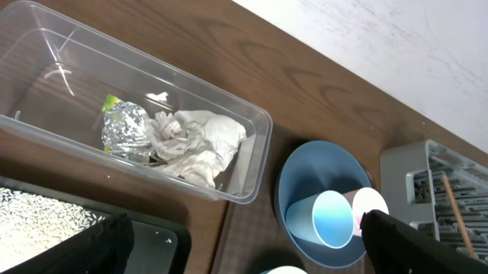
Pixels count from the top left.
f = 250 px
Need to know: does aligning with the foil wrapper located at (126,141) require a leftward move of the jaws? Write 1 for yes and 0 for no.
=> 1
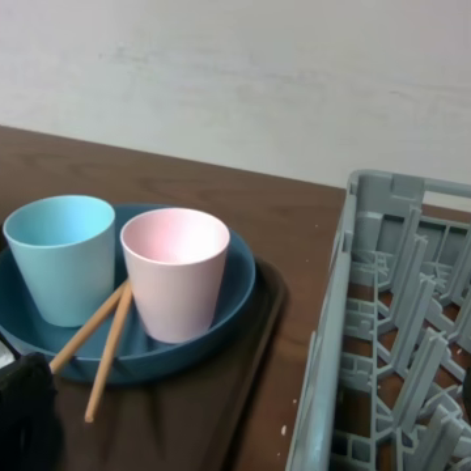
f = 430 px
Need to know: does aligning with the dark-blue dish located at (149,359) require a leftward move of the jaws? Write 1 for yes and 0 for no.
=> 1
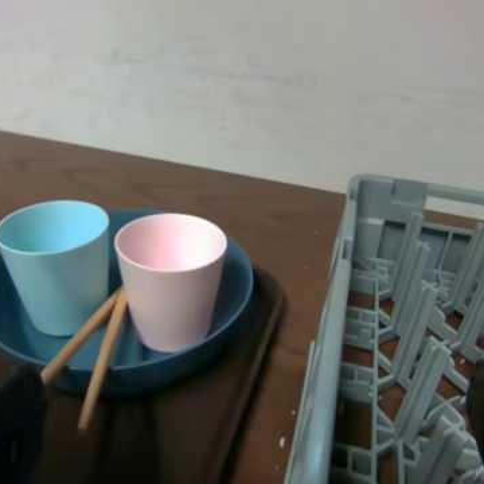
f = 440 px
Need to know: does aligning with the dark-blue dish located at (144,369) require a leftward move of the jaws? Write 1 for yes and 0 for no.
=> 1
